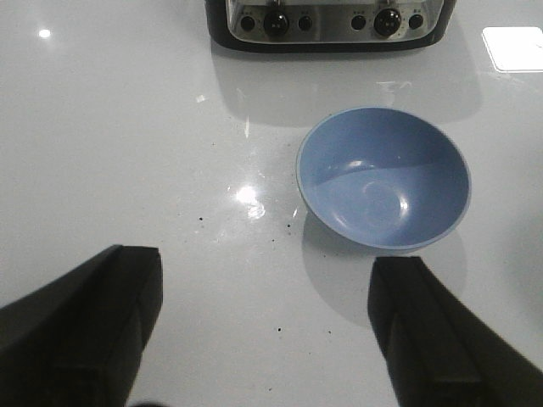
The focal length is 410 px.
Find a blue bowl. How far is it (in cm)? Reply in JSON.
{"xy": [383, 177], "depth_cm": 38.2}
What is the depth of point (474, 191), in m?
0.38
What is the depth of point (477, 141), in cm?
41.0
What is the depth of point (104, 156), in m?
0.41
